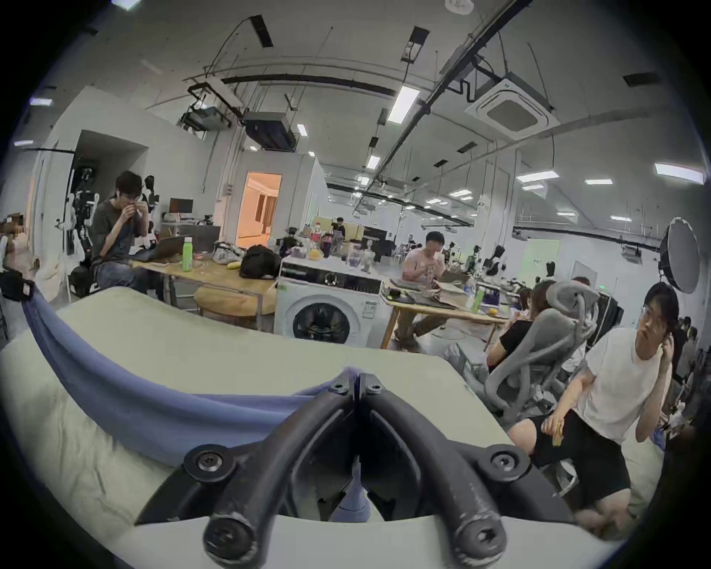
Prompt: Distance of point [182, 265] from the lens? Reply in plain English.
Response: The camera is separated from point [182, 265] by 37 inches.

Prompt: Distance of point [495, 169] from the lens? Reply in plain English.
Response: The camera is separated from point [495, 169] by 189 inches.

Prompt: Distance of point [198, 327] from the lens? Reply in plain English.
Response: The camera is separated from point [198, 327] by 30 inches.

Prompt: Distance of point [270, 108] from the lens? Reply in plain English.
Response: The camera is separated from point [270, 108] by 179 inches.

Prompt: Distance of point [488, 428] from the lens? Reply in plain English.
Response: The camera is separated from point [488, 428] by 20 inches.

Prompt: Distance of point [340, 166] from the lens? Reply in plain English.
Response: The camera is separated from point [340, 166] by 283 inches.

